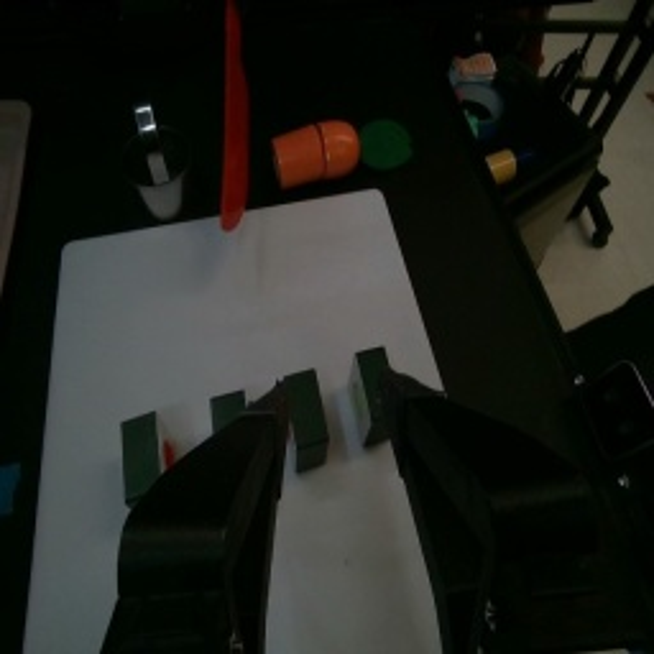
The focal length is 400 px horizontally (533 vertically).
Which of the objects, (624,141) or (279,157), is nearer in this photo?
(279,157)

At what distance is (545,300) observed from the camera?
0.318 meters

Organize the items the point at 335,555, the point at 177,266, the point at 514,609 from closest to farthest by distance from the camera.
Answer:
the point at 514,609, the point at 335,555, the point at 177,266

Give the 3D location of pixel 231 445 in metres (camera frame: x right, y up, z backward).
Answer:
(-0.024, -0.022, -0.097)

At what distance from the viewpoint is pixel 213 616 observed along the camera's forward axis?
2.65 inches

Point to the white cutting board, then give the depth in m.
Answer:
(180, 307), 0.298 m

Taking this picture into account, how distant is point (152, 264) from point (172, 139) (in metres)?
0.081

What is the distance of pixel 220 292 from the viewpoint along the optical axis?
0.304 meters

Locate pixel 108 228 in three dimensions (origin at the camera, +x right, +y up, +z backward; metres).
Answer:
(-0.184, 0.063, -0.326)

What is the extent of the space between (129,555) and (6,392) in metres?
0.271

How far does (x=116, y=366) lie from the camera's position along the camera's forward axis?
10.87 inches

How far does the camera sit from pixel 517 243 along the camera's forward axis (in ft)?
1.117

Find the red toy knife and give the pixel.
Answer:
(236, 116)

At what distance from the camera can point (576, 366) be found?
0.965 ft

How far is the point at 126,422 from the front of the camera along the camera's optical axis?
221 mm

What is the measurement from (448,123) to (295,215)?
0.599 feet

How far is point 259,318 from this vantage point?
0.973ft

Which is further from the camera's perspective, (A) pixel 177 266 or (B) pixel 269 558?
(A) pixel 177 266

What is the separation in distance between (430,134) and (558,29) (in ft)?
3.377
